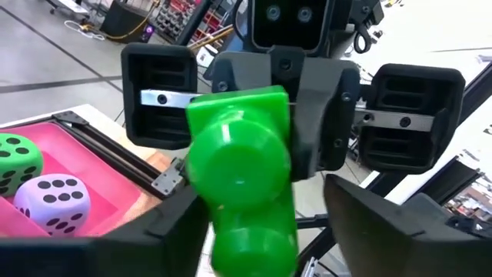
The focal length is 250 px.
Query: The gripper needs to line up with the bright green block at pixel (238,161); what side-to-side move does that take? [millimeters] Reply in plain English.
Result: Estimate: 12 mm left.
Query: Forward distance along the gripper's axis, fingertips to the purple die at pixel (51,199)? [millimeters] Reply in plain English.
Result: Estimated 226 mm.
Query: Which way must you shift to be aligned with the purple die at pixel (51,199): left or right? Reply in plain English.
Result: Confirmed: left.
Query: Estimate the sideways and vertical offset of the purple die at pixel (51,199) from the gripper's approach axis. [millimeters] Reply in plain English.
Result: It's 311 mm left and 158 mm down.
